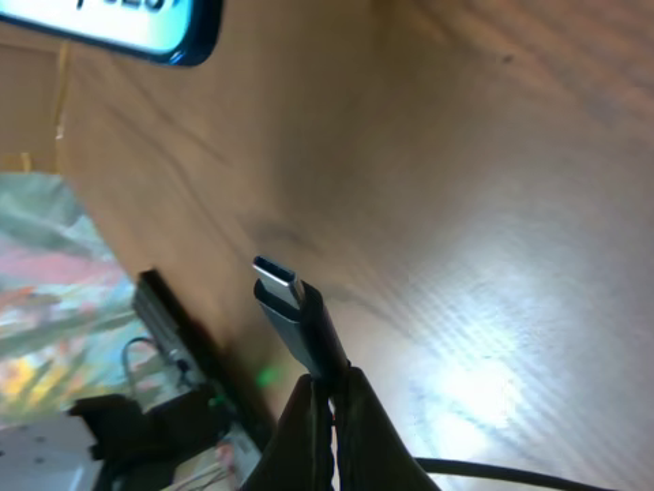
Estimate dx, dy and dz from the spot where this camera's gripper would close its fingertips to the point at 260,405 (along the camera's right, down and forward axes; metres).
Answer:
(-0.066, 0.132, 0.362)

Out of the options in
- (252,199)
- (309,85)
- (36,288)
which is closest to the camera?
(309,85)

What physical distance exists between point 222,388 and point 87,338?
80.6 centimetres

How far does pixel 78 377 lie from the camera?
116.0cm

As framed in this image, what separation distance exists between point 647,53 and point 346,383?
0.231 meters

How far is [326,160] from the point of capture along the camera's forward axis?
1.171ft

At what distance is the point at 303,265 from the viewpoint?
0.389 metres

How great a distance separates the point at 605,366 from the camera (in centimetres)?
24.6

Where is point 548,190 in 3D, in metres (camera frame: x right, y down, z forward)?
(0.126, -0.032, 0.254)

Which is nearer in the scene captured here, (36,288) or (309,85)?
(309,85)

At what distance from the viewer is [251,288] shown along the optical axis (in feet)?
1.450

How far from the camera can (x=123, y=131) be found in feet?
1.888

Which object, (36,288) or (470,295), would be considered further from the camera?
(36,288)

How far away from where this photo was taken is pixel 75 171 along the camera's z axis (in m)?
0.695

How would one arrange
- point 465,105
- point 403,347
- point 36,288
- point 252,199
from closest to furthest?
point 465,105, point 403,347, point 252,199, point 36,288

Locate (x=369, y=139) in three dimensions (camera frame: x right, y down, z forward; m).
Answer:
(0.031, -0.078, 0.326)

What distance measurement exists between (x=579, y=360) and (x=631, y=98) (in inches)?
5.63

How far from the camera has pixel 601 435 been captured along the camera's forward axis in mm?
252

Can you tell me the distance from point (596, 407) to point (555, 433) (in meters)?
0.031

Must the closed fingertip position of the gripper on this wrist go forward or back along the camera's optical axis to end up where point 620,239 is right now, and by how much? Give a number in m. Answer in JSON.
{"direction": "forward", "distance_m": 0.139}

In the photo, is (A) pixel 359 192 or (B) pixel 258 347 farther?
(B) pixel 258 347

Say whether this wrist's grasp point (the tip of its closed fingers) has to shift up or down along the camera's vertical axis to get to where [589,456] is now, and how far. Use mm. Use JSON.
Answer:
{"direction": "down", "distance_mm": 88}

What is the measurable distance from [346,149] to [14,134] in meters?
0.621

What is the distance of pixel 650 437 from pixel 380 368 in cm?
17.1

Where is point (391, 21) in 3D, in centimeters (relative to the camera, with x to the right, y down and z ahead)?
(4.4, -15.4, 30.2)

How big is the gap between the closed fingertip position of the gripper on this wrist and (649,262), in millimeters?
214

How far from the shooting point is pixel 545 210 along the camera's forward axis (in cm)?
25.6
